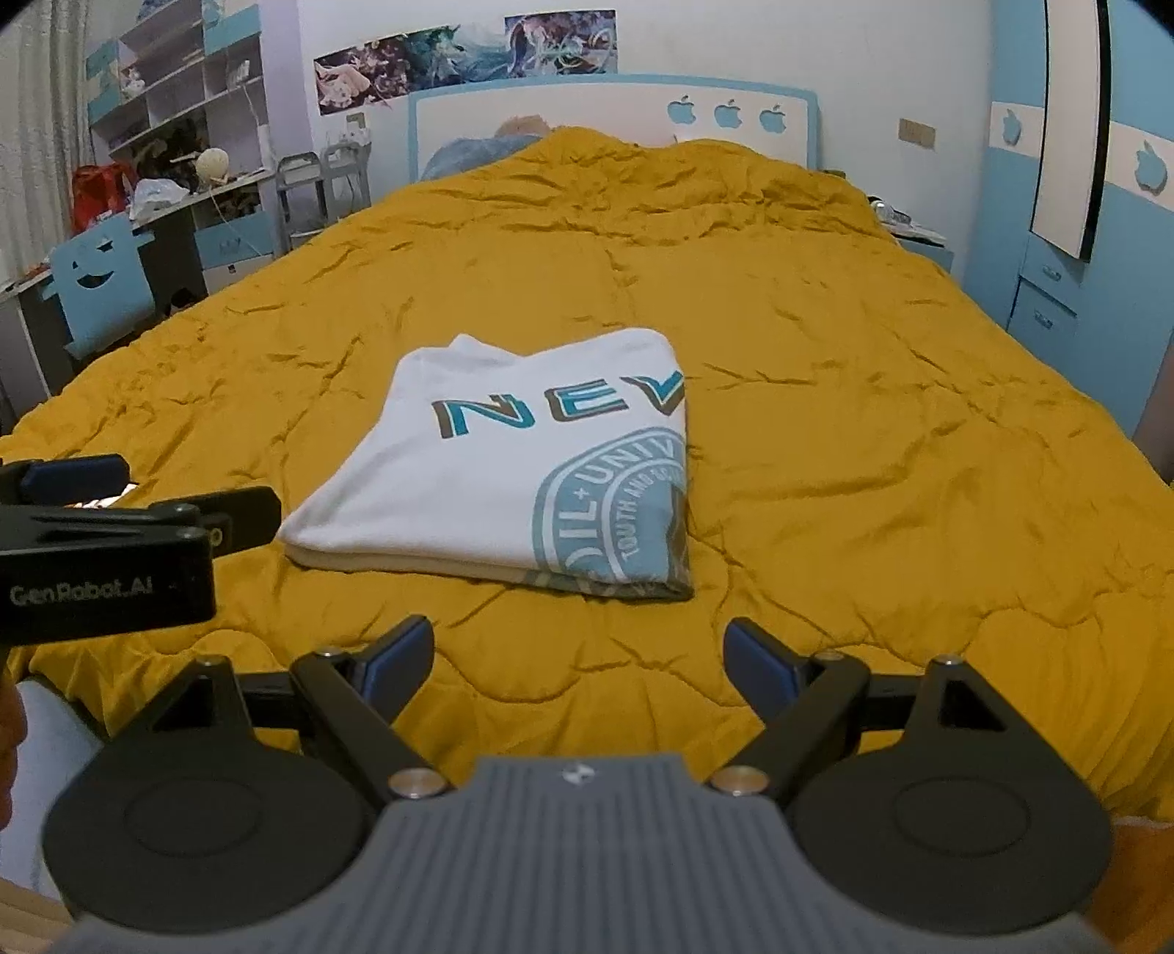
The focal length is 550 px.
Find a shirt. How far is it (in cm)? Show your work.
Pixel: (514, 470)
Endpoints: (342, 464), (687, 464)
Size in pixels = 687 - 342 = 345 px
Physical size: about 23.5 cm
Distance from the camera = focal length * physical size / size in pixels = 550 * 23.5 / 345 = 37.5 cm
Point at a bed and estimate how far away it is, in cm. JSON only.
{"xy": [844, 412], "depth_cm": 44.7}
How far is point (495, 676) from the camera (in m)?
0.26
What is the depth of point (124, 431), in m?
0.48
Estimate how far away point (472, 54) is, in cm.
155.7
